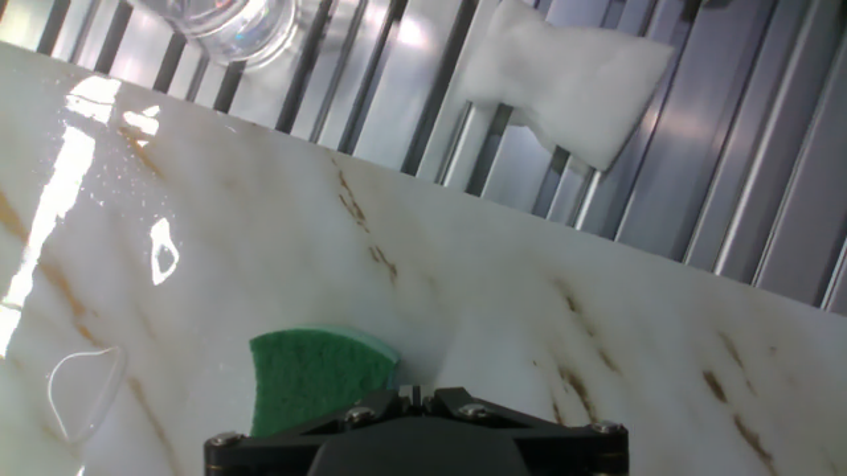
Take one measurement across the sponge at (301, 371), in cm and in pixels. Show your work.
True span ≈ 7.0 cm
Edges: (256, 389), (380, 341)
Span in the image = √((380 − 256)² + (389 − 341)²) = 133 px
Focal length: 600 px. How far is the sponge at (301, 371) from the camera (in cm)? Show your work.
Depth = focal length × true span ÷ span in the image = 600 × 7.0 ÷ 133 = 31.6 cm
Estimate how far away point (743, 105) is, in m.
0.34
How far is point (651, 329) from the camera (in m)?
0.33
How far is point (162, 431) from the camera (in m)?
0.35
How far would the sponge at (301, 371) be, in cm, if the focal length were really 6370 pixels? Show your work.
Depth = focal length × true span ÷ span in the image = 6370 × 7.0 ÷ 133 = 335.3 cm
